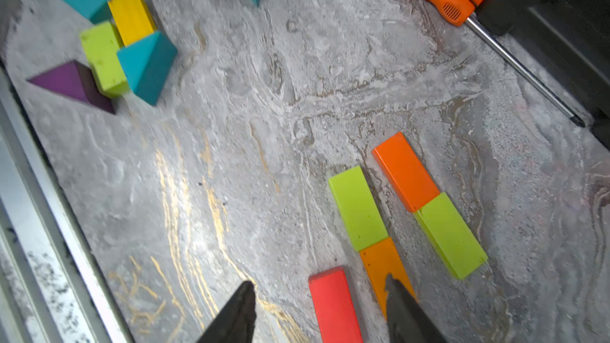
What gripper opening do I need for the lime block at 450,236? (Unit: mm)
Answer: 33 mm
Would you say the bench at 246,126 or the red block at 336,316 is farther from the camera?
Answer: the bench
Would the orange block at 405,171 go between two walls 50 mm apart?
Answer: yep
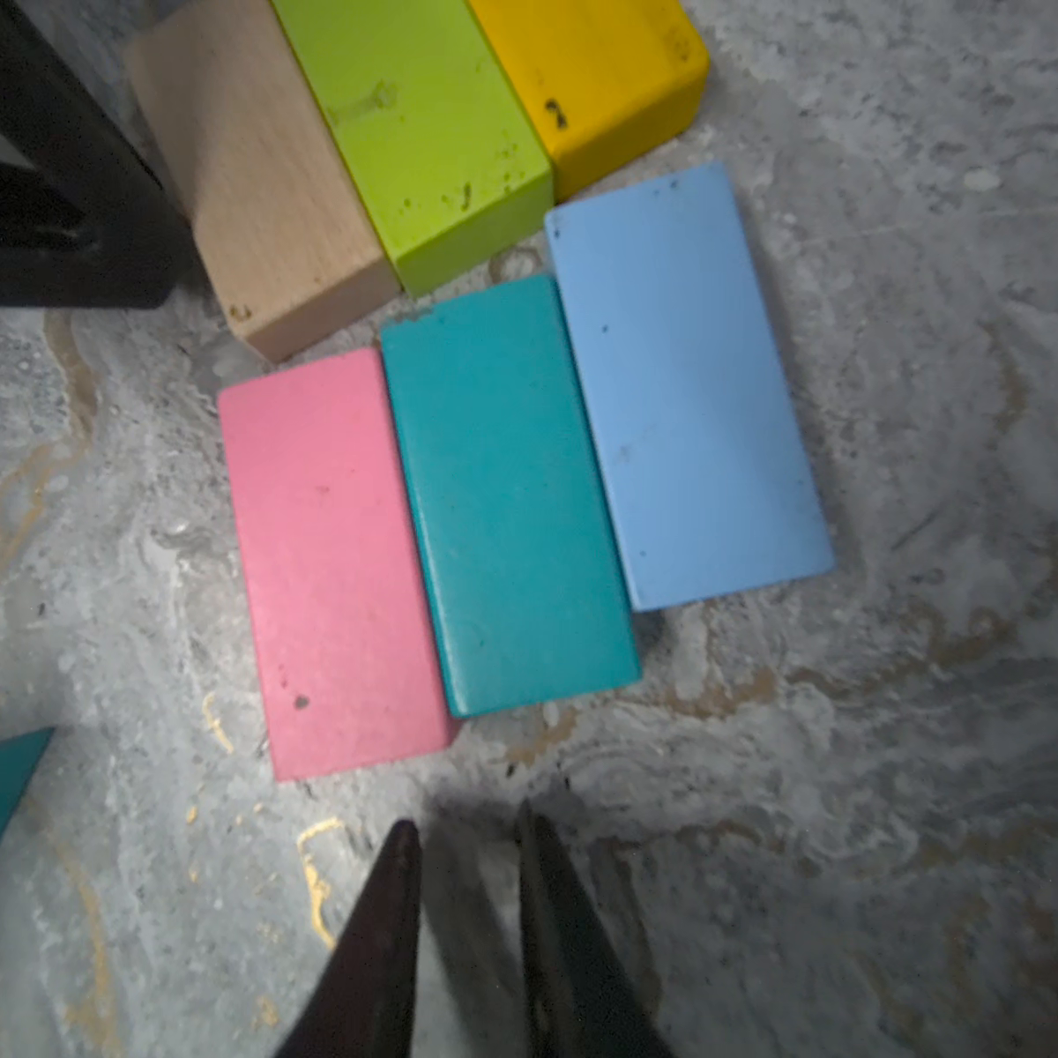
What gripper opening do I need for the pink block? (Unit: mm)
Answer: 28 mm
